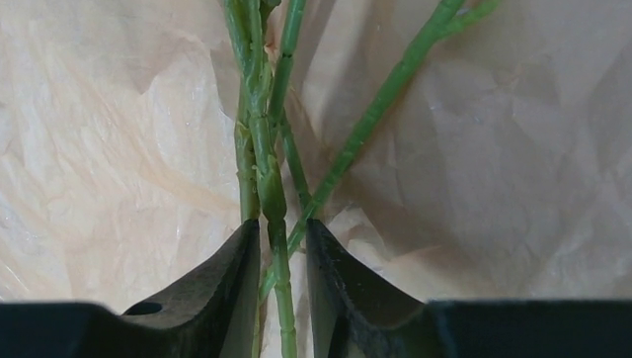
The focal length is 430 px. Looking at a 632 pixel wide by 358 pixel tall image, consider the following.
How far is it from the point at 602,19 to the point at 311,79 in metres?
0.078

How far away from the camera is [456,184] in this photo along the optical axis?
0.125 metres

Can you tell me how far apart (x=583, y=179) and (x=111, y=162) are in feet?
0.625

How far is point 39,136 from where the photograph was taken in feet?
0.715

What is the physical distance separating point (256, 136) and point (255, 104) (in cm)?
1.1

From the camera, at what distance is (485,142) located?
0.390 ft

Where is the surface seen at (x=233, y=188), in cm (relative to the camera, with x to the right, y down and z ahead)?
(-3.4, 0.4, 17.2)

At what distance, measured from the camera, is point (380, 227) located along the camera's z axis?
0.467 feet

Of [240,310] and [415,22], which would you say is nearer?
[240,310]

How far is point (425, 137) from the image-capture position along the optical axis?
12.6 cm

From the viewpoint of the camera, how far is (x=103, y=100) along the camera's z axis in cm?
18.7

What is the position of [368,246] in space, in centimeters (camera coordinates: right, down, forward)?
(1.8, 2.3, 14.7)

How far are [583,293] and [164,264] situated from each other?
0.579 ft

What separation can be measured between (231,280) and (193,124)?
96 mm

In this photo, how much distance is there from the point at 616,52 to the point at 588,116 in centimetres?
1.5

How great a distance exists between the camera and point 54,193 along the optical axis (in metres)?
0.234

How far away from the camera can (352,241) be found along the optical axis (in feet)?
0.493

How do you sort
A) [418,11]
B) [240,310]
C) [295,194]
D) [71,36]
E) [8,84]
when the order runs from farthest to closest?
[8,84], [71,36], [295,194], [418,11], [240,310]

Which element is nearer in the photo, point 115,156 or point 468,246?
point 468,246

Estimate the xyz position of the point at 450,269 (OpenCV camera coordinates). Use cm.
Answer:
(4.1, 2.8, 13.4)

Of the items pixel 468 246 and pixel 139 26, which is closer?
pixel 468 246

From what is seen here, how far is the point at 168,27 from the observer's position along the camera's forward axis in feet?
0.518

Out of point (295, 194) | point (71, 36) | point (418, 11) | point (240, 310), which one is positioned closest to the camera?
point (240, 310)
